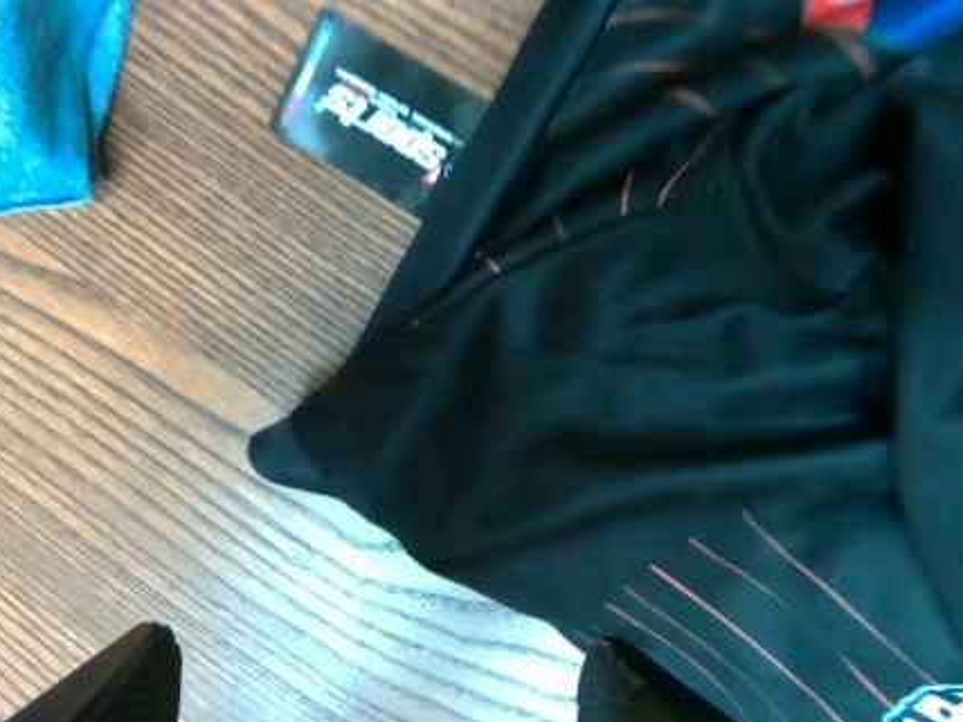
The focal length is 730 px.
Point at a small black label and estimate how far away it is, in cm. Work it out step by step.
Pixel: (374, 113)
Opposite edges: (297, 69), (454, 161)
Size in pixels = √((454 − 297)² + (161 − 69)²) = 182 px
True size ≈ 4.4 cm
Distance = focal length × true size / size in pixels = 730 × 4.4 / 182 = 17.6 cm
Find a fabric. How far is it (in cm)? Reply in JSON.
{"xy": [705, 412], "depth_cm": 16.2}
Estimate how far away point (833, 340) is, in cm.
15.0
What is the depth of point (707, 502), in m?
0.165
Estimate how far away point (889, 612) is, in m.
0.159
